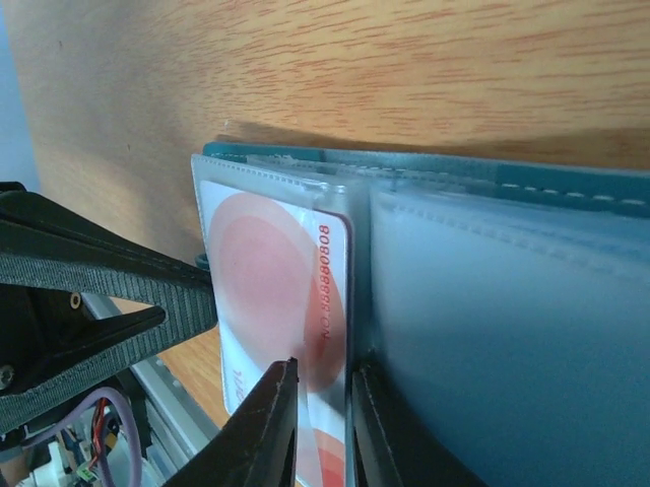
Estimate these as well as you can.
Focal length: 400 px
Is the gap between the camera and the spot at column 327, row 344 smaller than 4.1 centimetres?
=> No
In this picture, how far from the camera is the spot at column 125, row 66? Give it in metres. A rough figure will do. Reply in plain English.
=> The distance from the camera to the spot at column 125, row 66 is 0.18 metres.
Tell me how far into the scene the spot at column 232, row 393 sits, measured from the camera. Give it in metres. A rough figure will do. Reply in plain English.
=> The depth of the spot at column 232, row 393 is 0.13 metres.
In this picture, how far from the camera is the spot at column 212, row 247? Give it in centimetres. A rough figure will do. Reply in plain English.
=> The depth of the spot at column 212, row 247 is 12 centimetres.
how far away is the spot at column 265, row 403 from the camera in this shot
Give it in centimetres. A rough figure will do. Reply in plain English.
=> In camera coordinates, the spot at column 265, row 403 has a depth of 7 centimetres.
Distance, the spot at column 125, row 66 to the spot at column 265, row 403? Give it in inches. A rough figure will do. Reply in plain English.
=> The actual distance between the spot at column 125, row 66 and the spot at column 265, row 403 is close to 7 inches.
